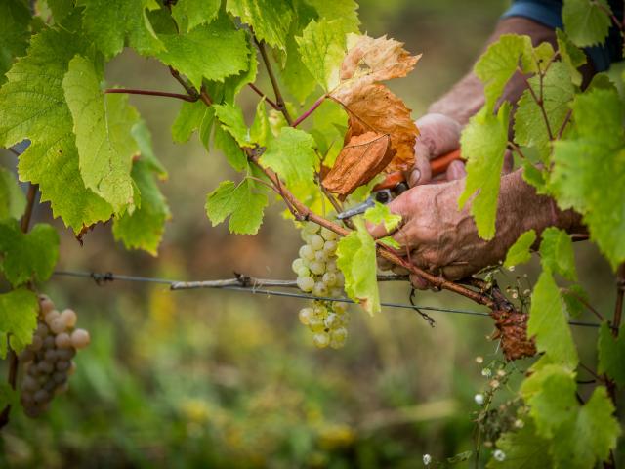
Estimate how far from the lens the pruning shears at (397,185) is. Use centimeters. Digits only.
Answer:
99.9
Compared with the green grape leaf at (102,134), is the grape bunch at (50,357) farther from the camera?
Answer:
yes
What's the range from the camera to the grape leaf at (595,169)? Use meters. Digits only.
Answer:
0.702
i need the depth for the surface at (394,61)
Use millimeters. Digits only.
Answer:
835
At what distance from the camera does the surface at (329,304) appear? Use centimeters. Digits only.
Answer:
92.6
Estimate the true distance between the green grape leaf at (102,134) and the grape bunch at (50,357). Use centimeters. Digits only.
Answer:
35.4
